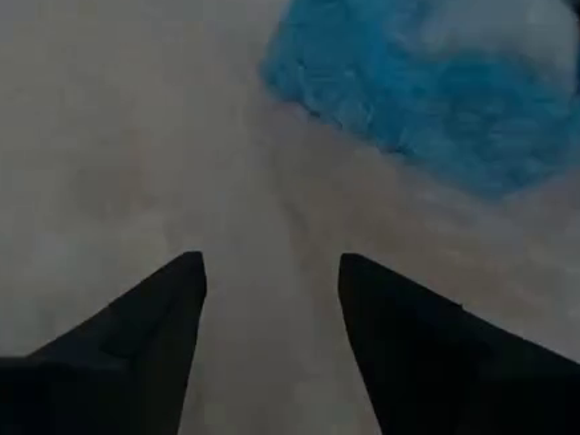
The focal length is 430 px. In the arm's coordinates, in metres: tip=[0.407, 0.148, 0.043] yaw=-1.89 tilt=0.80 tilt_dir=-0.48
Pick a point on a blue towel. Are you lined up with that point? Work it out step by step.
Blue towel: pixel (425, 90)
Going straight down, the gripper lands at: (239, 302)
Gap right in the picture ≈ 0.056 m
Gap up in the picture ≈ 0.064 m
Picture right, in the arm's axes = (cos(yaw), sin(yaw)) = (cos(-1.89), sin(-1.89)) = (-0.314, -0.949)
Picture up, in the arm's axes = (-sin(yaw), cos(yaw)) = (0.949, -0.314)
Move = gap right × picture right + gap up × picture up = 0.056 × (-0.314, -0.949) + 0.064 × (0.949, -0.314) = (0.043, -0.073) m
Target = tip + move = (0.407, 0.148) + (0.043, -0.073) = (0.450, 0.075) m
Distance to move = √(0.043² + (-0.073)²) = 0.085 m
Lined up (within 0.02 m)? 0.085 ≥ 0.02, so no
